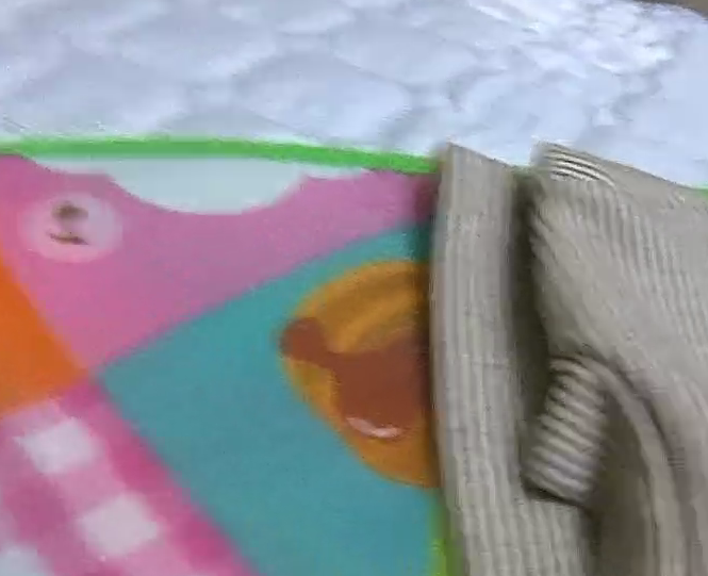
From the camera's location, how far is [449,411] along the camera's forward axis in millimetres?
212

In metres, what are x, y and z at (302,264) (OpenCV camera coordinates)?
(-0.016, -0.008, 0.255)

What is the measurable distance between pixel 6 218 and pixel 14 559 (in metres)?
0.120

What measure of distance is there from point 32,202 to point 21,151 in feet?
0.106

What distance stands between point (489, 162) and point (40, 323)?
0.167m

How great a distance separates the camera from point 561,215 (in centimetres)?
24.2

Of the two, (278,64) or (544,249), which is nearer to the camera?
(544,249)

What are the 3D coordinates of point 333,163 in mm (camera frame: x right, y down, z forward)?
(-8, -48, 301)

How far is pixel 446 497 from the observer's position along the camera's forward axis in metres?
0.199

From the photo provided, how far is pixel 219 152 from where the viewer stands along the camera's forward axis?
29.1 cm

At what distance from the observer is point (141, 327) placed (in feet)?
0.724

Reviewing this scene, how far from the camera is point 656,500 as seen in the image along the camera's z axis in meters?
0.168

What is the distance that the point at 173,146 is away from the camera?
0.289 meters

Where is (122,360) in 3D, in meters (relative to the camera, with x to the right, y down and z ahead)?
(-0.063, 0.018, 0.211)

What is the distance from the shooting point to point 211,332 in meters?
0.226

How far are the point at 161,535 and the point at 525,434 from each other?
0.098 meters

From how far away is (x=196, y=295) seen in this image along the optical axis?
235 millimetres

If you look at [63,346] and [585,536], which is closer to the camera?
[585,536]

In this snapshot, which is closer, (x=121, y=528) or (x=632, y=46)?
(x=121, y=528)

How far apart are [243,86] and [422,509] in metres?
0.219

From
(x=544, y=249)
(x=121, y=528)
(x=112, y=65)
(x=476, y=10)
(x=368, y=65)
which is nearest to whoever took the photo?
(x=121, y=528)

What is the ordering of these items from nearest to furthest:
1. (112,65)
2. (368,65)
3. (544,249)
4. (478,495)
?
(478,495) < (544,249) < (112,65) < (368,65)

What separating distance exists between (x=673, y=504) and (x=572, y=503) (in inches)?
1.20
